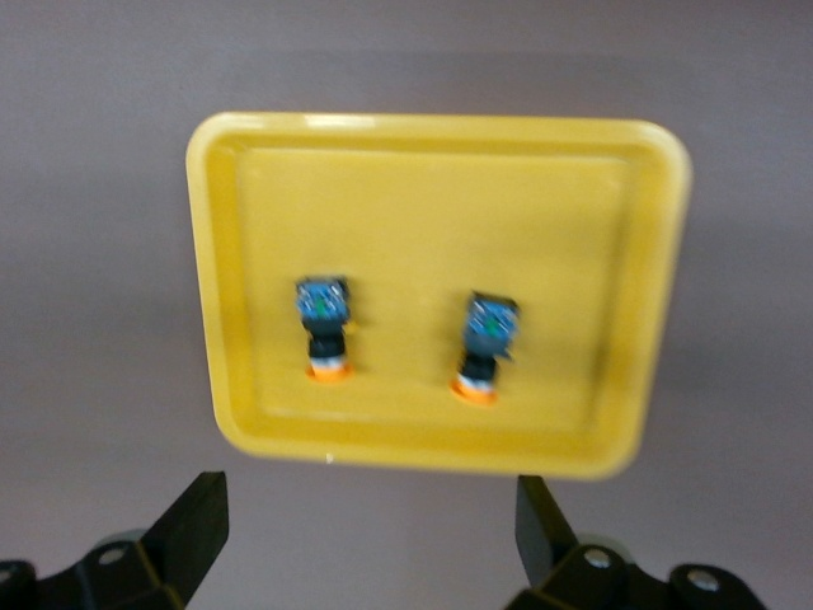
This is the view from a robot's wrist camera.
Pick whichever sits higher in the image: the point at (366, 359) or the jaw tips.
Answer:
The point at (366, 359).
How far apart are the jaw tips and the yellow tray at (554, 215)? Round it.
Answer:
25 cm.
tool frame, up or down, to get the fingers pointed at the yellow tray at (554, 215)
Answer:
Up.
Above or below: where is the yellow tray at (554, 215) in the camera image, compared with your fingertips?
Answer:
Above.
